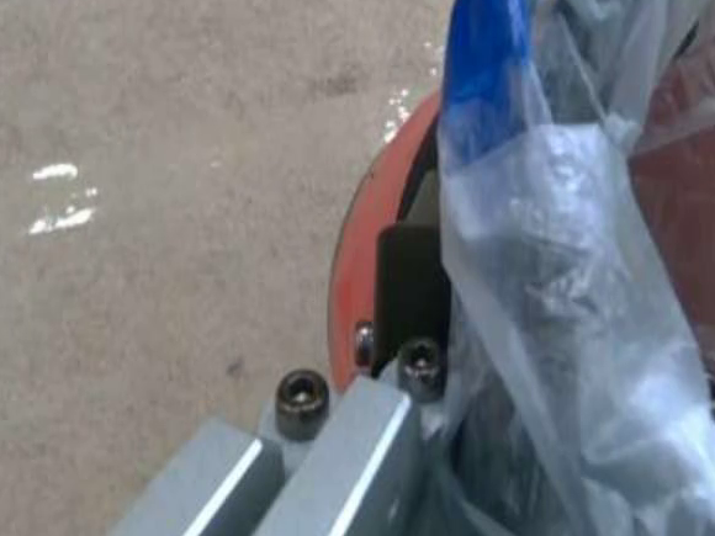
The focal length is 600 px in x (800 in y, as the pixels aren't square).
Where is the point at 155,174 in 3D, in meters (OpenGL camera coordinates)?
(-0.153, 0.055, -0.469)

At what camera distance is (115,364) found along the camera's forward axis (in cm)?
44.1

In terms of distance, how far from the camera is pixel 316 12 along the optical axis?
0.518 metres

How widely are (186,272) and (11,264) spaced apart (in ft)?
0.385

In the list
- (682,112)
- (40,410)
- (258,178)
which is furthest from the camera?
(258,178)

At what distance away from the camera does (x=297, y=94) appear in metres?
0.501

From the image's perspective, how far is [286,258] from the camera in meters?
0.476

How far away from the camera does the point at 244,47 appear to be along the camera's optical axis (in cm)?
50.0

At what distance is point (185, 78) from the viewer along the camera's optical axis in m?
0.486

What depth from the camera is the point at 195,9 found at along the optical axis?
0.497m

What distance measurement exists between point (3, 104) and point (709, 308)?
0.476m

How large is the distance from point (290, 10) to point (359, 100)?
8.4 cm

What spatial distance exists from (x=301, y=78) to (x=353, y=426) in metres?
0.447

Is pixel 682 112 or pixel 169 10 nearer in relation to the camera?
pixel 682 112

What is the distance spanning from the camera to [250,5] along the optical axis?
1.665 ft

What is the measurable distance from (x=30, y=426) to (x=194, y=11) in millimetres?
263

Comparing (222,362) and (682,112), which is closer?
(682,112)

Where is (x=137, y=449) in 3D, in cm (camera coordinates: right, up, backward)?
(-15.1, -9.3, -43.4)

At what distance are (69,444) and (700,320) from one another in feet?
1.304

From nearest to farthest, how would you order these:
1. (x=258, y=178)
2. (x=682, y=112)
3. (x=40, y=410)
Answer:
(x=682, y=112), (x=40, y=410), (x=258, y=178)

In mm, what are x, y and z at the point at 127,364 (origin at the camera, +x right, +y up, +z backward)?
(-161, -50, -443)

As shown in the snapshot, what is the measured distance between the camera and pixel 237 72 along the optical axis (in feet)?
1.624
